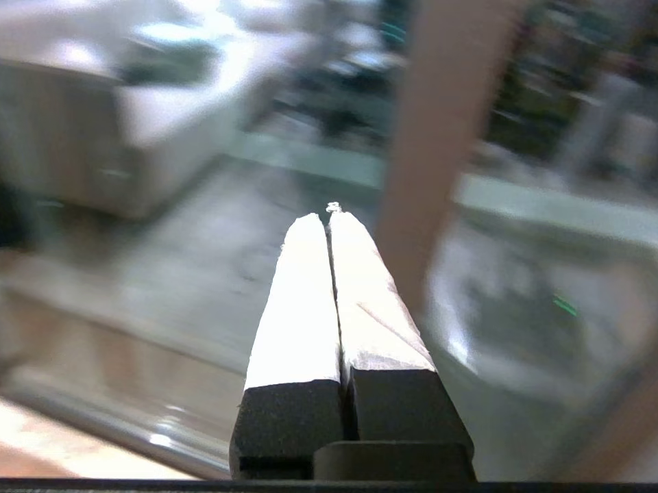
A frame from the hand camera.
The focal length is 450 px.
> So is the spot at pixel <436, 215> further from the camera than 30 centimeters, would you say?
yes
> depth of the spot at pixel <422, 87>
43.3 centimeters
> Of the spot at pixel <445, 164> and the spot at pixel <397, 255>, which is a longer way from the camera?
the spot at pixel <397, 255>
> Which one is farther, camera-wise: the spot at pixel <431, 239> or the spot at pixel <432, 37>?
the spot at pixel <431, 239>
